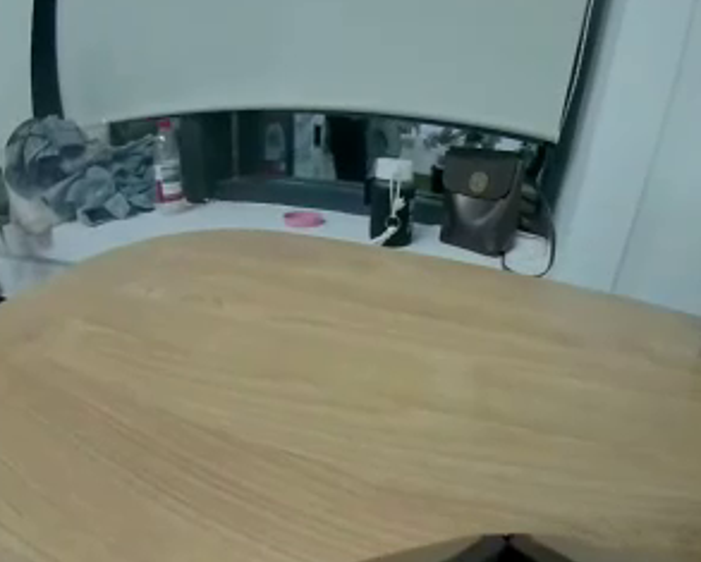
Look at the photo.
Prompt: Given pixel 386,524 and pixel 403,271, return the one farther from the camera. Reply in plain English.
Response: For pixel 386,524 versus pixel 403,271, the deeper object is pixel 403,271.

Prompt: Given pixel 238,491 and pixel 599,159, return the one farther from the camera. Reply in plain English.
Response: For pixel 238,491 versus pixel 599,159, the deeper object is pixel 599,159.

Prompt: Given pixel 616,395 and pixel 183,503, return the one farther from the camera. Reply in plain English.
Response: For pixel 616,395 versus pixel 183,503, the deeper object is pixel 616,395.

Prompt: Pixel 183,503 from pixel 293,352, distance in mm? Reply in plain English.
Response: Straight-line distance, pixel 183,503 to pixel 293,352: 128 millimeters.

